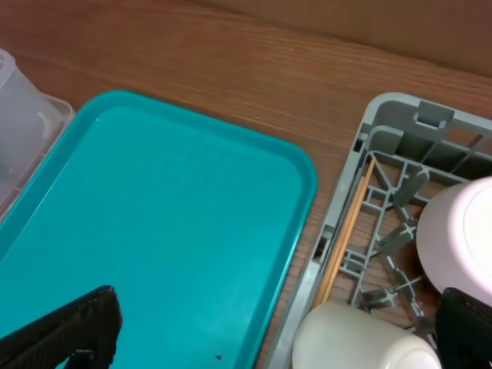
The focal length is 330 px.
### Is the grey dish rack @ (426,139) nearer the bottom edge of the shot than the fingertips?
no

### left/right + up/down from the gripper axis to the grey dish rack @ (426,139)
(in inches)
right 5.6 inches, down 0.9 inches

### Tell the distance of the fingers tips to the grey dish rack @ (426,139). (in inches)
approx. 10.8 inches

